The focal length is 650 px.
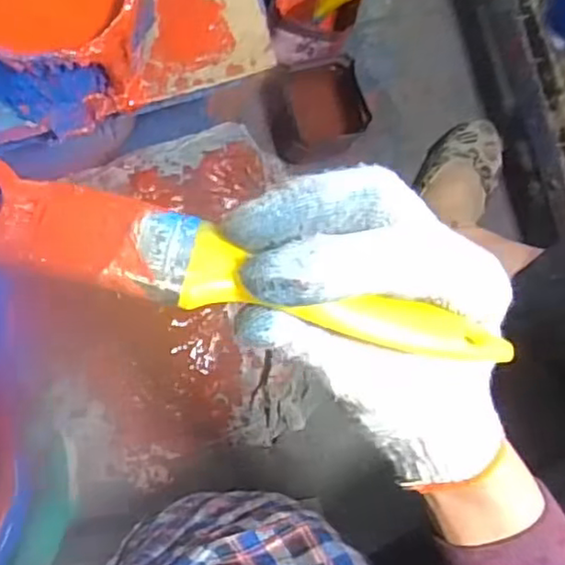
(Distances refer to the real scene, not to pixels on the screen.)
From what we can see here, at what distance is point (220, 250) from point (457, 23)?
690 mm

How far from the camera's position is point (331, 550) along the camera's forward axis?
412 mm

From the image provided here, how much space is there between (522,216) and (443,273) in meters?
0.584

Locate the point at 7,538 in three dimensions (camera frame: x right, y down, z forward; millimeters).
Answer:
(-97, 90, 208)

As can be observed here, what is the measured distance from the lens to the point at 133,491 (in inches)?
27.15

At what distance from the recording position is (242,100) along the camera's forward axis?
768mm

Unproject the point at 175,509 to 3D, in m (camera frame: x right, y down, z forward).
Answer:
(-0.090, 0.184, 0.502)

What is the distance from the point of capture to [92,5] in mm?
465

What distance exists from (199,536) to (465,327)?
284 millimetres

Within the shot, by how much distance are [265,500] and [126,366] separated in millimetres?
261

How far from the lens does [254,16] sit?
1.722ft

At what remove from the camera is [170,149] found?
72.3 centimetres

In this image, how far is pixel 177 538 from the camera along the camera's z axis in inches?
17.85

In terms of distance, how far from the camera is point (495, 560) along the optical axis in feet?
0.984

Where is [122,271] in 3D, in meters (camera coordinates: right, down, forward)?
(-0.054, -0.003, 0.207)

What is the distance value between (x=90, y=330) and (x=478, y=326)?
0.500 metres

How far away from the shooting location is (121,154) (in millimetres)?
715
